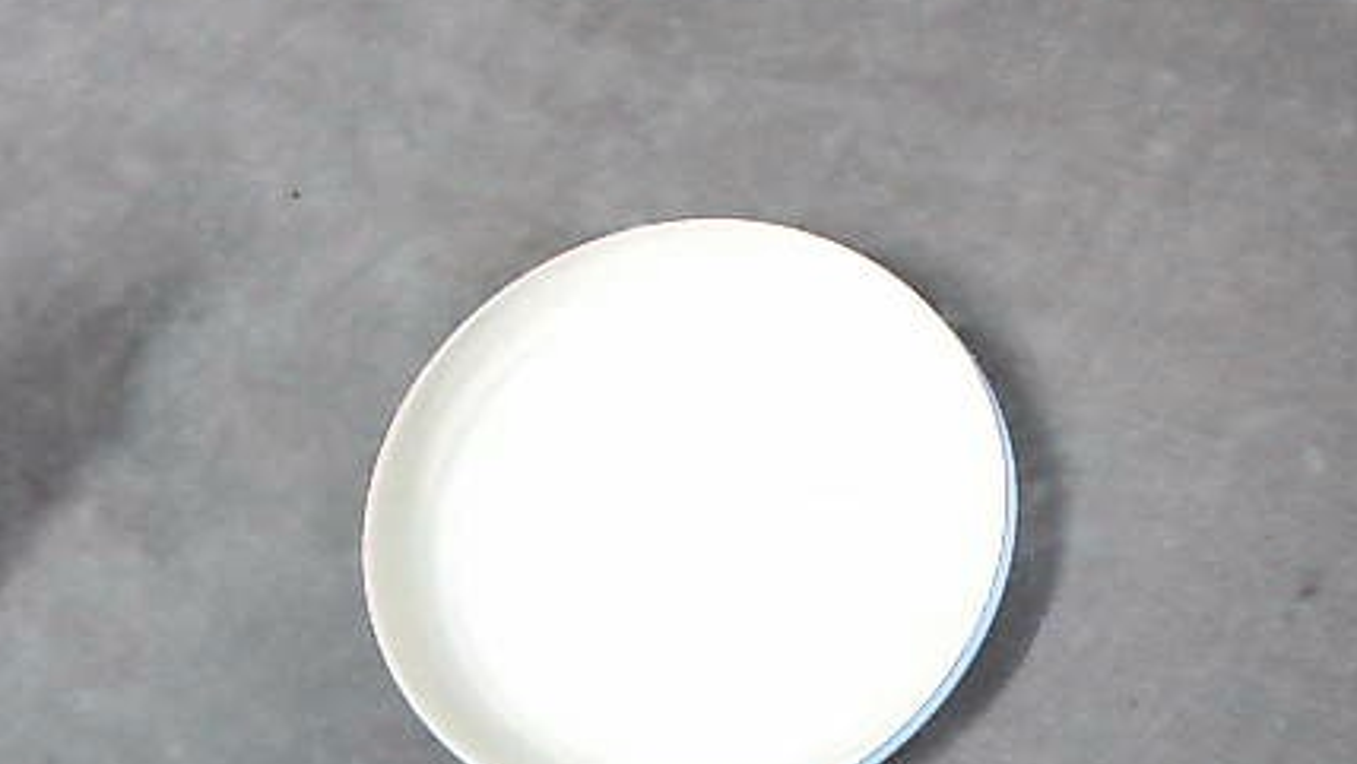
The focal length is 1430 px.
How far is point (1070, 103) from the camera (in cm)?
50.6
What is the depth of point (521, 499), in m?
0.484
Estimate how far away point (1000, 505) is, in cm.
42.8
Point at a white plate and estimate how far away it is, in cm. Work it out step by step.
Location: (689, 515)
Opposite edges: (458, 759), (917, 299)
Span in pixels = sqrt((917 - 458)^2 + (759 - 299)^2) = 650 px
True span: about 20.3 cm
Distance = focal length * true span / span in pixels = 1430 * 20.3 / 650 = 44.7 cm
